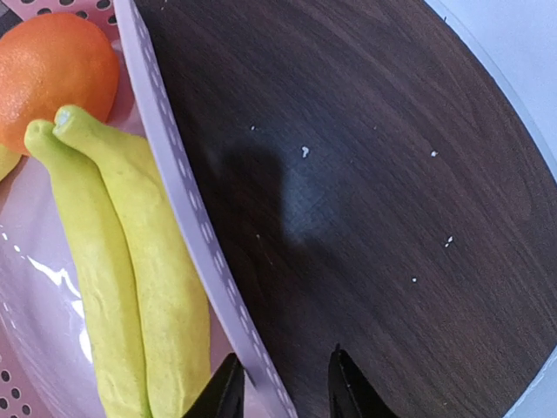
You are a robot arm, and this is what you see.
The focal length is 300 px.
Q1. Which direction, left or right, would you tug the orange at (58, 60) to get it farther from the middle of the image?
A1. left

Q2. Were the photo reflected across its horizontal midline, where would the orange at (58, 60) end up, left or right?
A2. left

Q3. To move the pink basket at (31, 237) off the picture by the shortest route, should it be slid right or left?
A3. left

